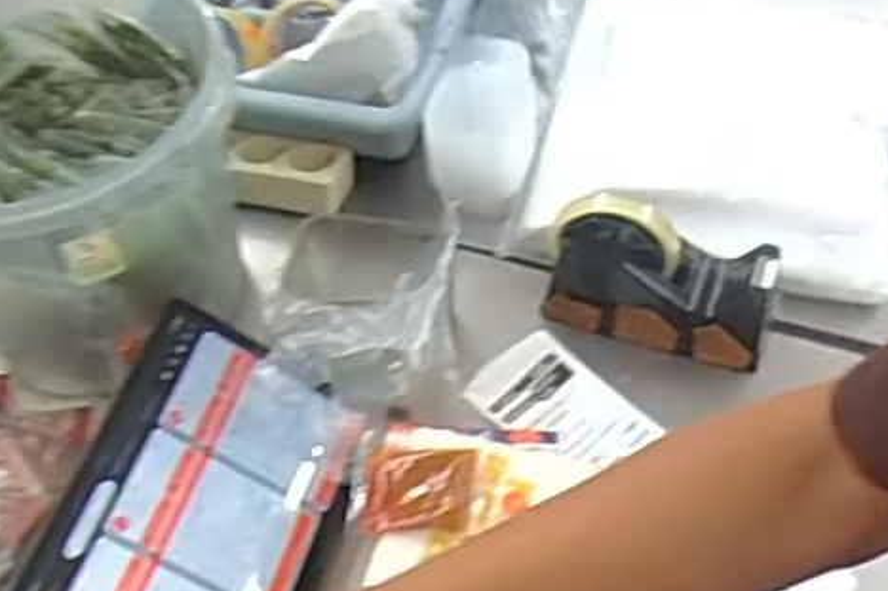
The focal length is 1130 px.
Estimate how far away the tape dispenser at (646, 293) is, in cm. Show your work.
Edges: (553, 251), (772, 309)
True size ~ 16.0 cm
Size in pixels = sqrt((772 - 553)**2 + (309 - 251)**2) = 227 px
Depth = focal length * true size / size in pixels = 1130 * 16.0 / 227 = 79.6 cm
